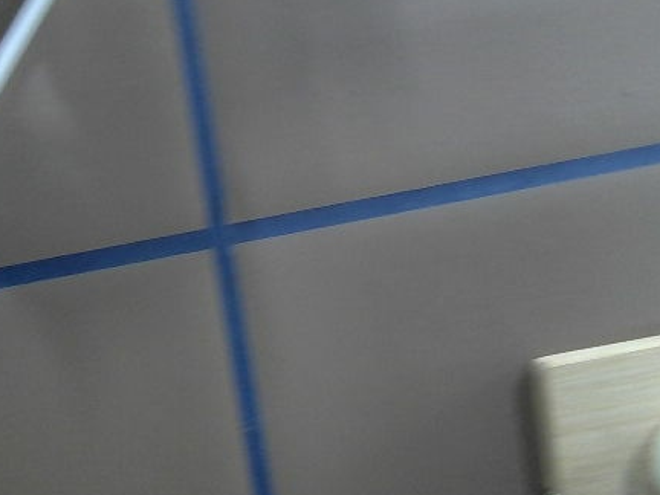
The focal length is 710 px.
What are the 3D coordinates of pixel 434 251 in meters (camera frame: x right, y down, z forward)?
(0.050, 0.002, 0.347)

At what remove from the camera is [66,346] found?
0.332 m

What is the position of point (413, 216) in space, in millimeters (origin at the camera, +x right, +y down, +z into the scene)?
(40, -15, 346)

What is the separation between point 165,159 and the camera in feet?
1.111

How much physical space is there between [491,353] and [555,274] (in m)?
0.050

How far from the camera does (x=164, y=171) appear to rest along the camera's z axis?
1.110 ft

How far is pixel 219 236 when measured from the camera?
33.9 cm

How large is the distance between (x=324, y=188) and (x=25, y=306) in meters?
0.153

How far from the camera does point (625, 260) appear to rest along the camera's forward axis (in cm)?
35.4

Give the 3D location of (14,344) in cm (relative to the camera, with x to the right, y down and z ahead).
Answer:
(-15.0, 4.6, 33.0)

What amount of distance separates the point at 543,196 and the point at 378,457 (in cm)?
15.0

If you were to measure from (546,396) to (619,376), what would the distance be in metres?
0.035

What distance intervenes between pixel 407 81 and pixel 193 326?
6.15 inches

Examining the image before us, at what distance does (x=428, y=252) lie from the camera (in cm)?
34.6

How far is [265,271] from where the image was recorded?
1.116 feet

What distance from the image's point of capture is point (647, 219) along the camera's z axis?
355mm

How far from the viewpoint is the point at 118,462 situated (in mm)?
332

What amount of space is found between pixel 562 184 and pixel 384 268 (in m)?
0.096
